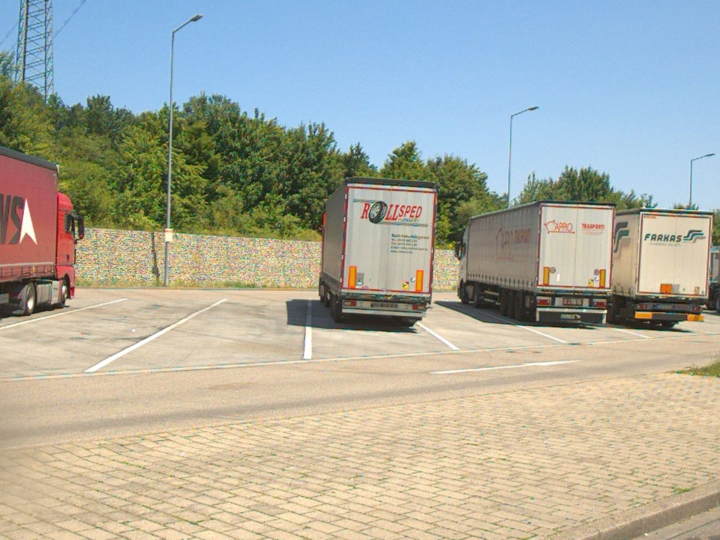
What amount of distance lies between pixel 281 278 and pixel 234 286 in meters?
4.70

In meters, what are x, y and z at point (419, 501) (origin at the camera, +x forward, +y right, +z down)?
(6.25, 0.38, 1.42)

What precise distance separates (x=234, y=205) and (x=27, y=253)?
101 ft

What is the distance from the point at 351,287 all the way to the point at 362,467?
771 inches

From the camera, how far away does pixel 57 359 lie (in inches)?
654

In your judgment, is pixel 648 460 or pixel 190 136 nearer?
pixel 648 460

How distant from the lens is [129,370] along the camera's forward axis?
51.9 ft

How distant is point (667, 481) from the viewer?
23.8 feet

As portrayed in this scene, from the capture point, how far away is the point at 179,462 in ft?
23.5

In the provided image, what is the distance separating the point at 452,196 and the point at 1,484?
6607cm

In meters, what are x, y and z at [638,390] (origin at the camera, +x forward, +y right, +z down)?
(12.88, 3.67, 1.52)

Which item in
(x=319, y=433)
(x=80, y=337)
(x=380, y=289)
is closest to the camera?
(x=319, y=433)

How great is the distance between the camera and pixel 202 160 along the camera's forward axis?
55.7 meters

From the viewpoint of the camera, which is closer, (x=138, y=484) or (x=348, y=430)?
(x=138, y=484)

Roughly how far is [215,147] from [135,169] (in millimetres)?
6794

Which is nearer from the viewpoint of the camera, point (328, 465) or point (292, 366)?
point (328, 465)

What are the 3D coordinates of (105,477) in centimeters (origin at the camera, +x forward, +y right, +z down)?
(658, -175, 136)

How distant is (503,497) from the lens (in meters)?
6.59

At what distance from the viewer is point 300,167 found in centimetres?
5964

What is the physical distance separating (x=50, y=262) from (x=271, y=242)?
27.1 metres

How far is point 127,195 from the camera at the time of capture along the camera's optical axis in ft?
163

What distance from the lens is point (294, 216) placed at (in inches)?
2355

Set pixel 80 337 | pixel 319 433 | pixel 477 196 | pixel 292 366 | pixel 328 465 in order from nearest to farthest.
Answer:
pixel 328 465, pixel 319 433, pixel 292 366, pixel 80 337, pixel 477 196
